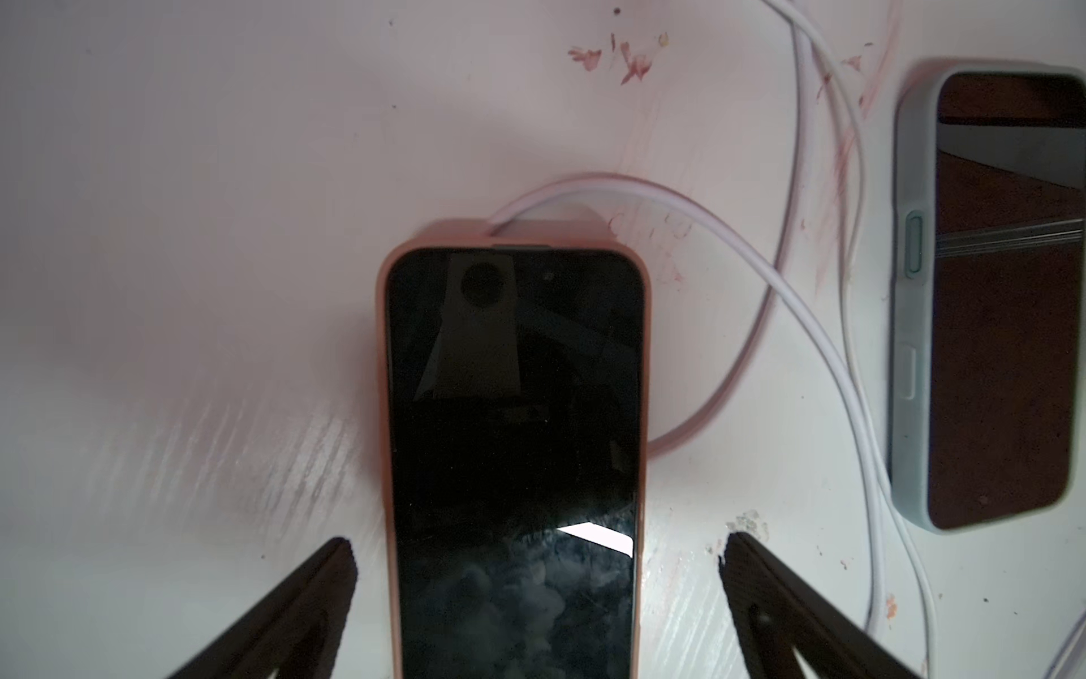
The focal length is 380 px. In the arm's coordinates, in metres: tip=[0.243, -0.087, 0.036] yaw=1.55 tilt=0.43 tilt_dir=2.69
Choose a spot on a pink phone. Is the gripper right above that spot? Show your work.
Pink phone: at (510, 439)
Spot straight below the gripper: (528, 514)
Error right in the picture ≈ -0.004 m
Error up in the picture ≈ 0.022 m
Picture right, in the arm's axes = (cos(yaw), sin(yaw)) = (cos(1.55), sin(1.55)) = (0.021, 1.000)
Picture up, in the arm's axes = (-sin(yaw), cos(yaw)) = (-1.000, 0.021)
Move = error right × picture right + error up × picture up = -0.004 × (0.021, 1.000) + 0.022 × (-1.000, 0.021) = (-0.022, -0.004) m
New position = tip + move = (0.243, -0.087) + (-0.022, -0.004) = (0.221, -0.091) m
Length of the move = √((-0.022)² + (-0.004)²) = 0.022 m
Lined up (within 0.02 m)? 0.022 ≥ 0.02, so no
